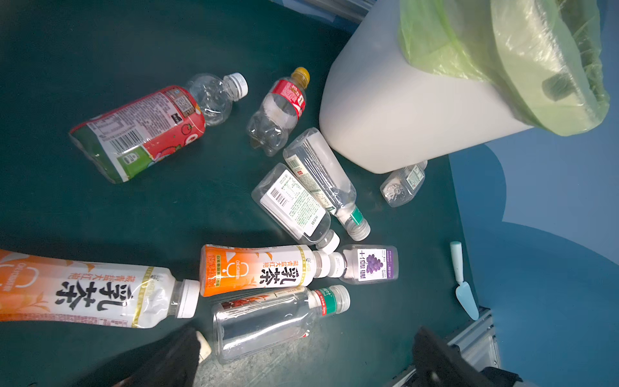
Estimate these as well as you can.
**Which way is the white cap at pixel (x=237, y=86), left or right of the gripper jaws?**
left

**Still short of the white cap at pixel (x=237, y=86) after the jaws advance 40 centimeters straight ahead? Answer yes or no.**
no

